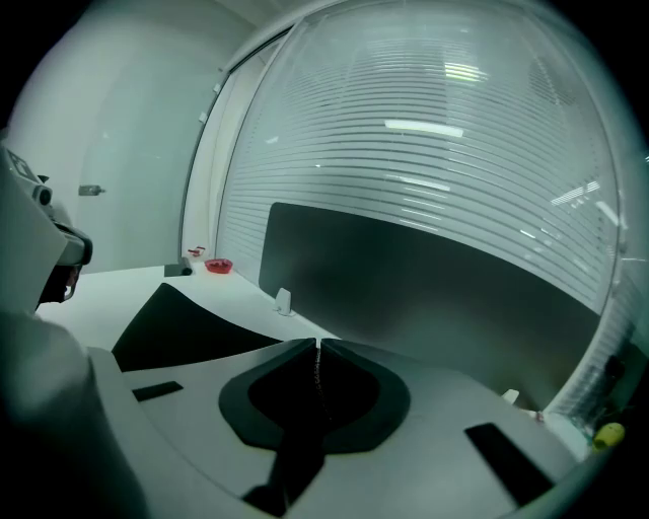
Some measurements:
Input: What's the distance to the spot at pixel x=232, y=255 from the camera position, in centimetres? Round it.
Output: about 53 cm
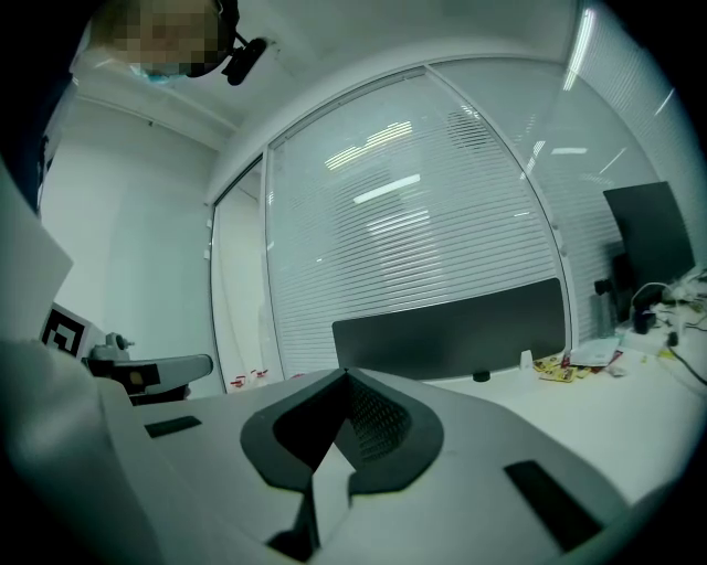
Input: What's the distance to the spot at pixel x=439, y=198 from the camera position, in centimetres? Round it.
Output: about 51 cm
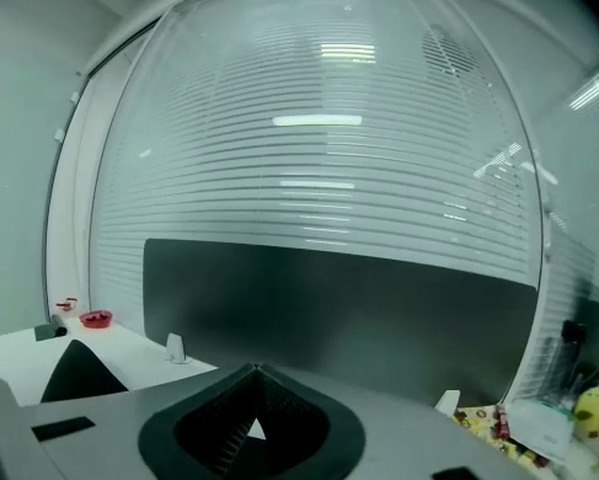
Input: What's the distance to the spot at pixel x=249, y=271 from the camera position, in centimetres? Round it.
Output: about 28 cm
